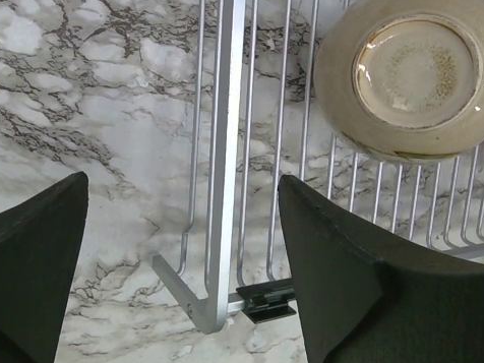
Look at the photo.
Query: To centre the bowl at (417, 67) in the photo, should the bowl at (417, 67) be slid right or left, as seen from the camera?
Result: Left
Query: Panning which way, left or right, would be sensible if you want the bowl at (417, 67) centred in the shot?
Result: Right
